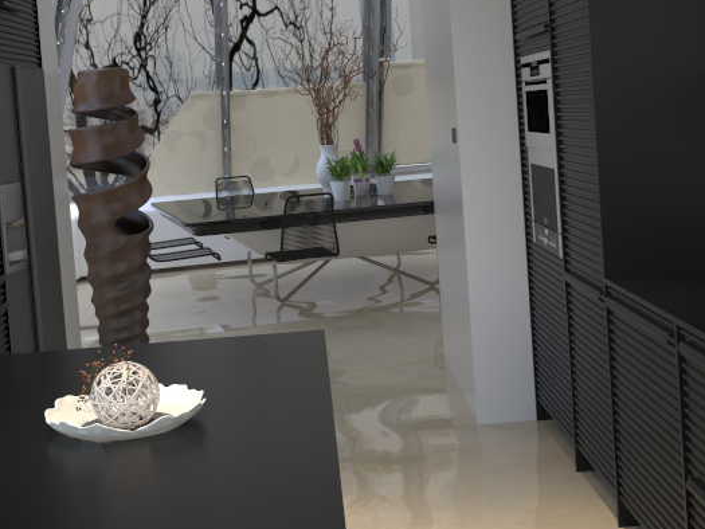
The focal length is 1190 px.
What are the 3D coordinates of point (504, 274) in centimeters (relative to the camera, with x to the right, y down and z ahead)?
(69, 4, 544)

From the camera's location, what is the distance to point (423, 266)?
10.9 metres

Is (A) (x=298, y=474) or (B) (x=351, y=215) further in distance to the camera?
(B) (x=351, y=215)

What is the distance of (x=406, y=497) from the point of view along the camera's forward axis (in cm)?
459

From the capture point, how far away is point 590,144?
4093mm

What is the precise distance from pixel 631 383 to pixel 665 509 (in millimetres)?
427

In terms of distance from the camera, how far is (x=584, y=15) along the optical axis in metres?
3.98

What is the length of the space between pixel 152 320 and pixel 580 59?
18.2 ft

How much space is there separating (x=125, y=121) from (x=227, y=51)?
449 cm

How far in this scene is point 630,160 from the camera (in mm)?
3968

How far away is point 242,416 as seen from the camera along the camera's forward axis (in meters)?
2.53

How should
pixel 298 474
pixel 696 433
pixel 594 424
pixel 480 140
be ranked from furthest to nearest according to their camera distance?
pixel 480 140
pixel 594 424
pixel 696 433
pixel 298 474

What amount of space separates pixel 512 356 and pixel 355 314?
3207 millimetres

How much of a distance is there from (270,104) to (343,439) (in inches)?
278

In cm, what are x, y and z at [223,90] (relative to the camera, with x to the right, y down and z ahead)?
(-129, -174, 1183)

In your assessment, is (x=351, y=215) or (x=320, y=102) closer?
(x=351, y=215)

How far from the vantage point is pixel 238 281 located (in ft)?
35.3

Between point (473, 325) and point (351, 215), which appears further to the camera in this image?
point (351, 215)

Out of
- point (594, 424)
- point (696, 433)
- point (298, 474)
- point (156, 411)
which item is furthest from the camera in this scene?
point (594, 424)

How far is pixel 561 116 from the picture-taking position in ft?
14.7

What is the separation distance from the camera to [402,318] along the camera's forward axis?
328 inches

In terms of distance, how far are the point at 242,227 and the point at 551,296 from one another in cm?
389

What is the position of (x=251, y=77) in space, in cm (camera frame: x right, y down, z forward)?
(-102, -189, 1193)
